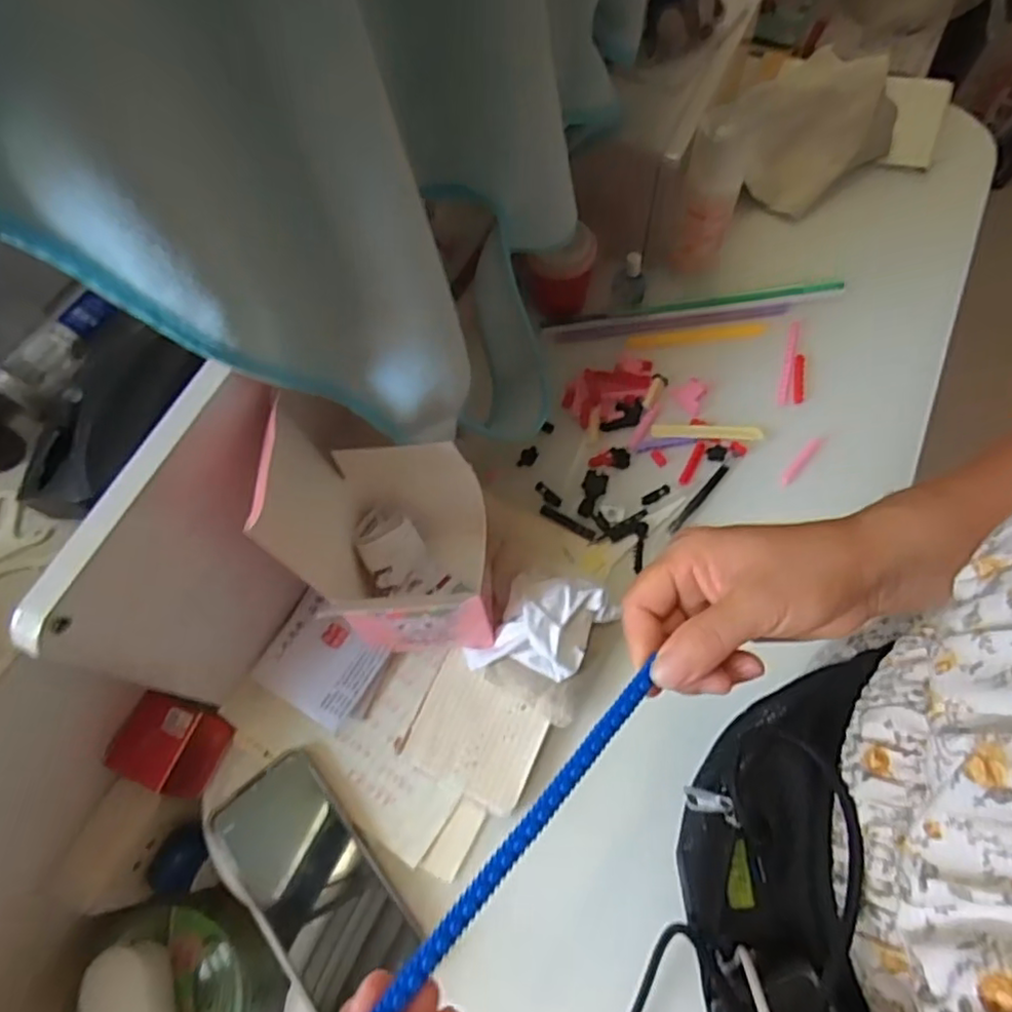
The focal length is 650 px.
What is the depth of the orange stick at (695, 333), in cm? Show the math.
Opposite edges: (626, 343), (766, 328)
Actual span ≈ 13.0 cm
Apparent span = √((766 − 626)² + (343 − 328)²) = 141 px
Depth = focal length × actual span / apparent span = 650 × 13.0 / 141 = 59.9 cm
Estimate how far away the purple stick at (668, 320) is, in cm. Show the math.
Opposite edges: (546, 335), (791, 306)
Actual span ≈ 22.8 cm
Apparent span = √((791 − 546)² + (335 − 306)²) = 247 px
Depth = focal length × actual span / apparent span = 650 × 22.8 / 247 = 60.0 cm
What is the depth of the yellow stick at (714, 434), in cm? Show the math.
Opposite edges: (650, 430), (764, 435)
Actual span ≈ 9.6 cm
Apparent span = √((764 − 650)² + (435 − 430)²) = 114 px
Depth = focal length × actual span / apparent span = 650 × 9.6 / 114 = 54.7 cm
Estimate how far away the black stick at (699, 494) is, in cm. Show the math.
Opposite edges: (728, 465), (669, 532)
Actual span ≈ 7.2 cm
Apparent span = √((728 − 669)² + (532 − 465)²) = 89 px
Depth = focal length × actual span / apparent span = 650 × 7.2 / 89 = 52.6 cm
